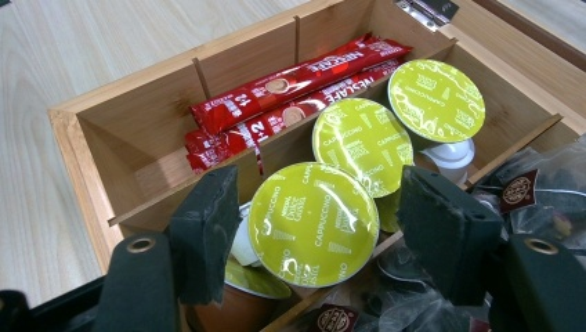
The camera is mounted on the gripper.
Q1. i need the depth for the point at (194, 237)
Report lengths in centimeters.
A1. About 6.7 cm.

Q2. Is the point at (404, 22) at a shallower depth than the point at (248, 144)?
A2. no

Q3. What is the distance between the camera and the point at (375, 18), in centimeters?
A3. I'd estimate 22.2 cm.

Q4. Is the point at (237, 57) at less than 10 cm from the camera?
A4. no

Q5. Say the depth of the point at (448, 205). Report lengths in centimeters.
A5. 7.1 cm or so.

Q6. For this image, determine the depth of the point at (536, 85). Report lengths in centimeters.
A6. The point at (536, 85) sits about 16.5 cm away.

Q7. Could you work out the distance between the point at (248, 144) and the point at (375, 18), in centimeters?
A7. They're about 13.9 cm apart.

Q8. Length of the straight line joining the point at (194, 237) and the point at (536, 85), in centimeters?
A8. ~19.5 cm

